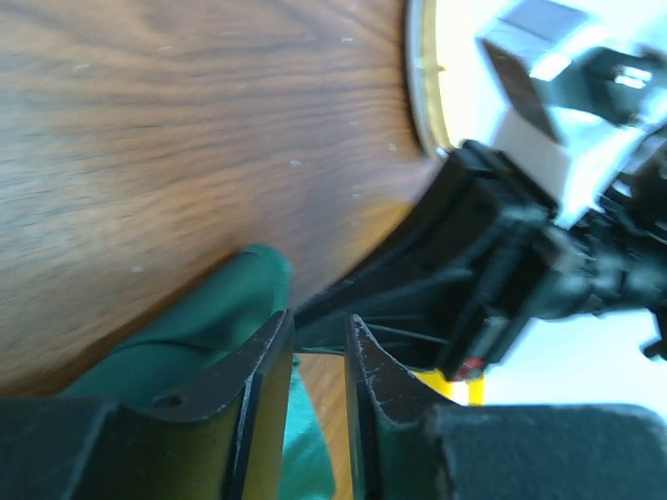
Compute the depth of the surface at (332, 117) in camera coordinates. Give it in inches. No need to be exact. 10 inches
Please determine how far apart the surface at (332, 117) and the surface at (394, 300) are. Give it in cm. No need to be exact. 14 centimetres
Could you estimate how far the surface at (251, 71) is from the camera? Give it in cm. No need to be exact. 19 centimetres
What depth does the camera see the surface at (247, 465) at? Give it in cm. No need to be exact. 8 centimetres
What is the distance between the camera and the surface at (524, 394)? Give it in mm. 758 millimetres
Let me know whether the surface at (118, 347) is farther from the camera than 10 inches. no
